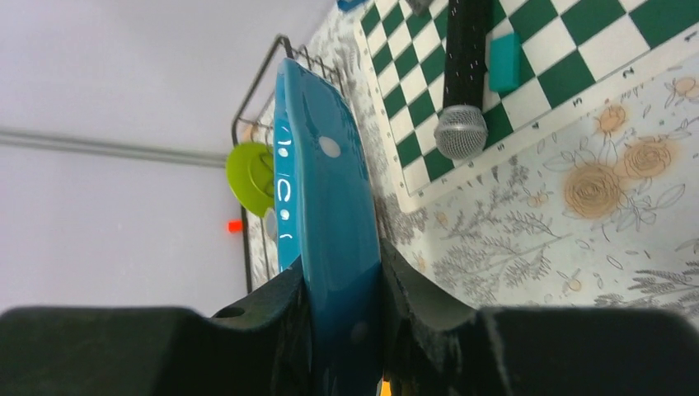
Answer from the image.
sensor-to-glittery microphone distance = 13in.
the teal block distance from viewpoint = 13in.
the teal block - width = 1in.
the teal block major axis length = 2in.
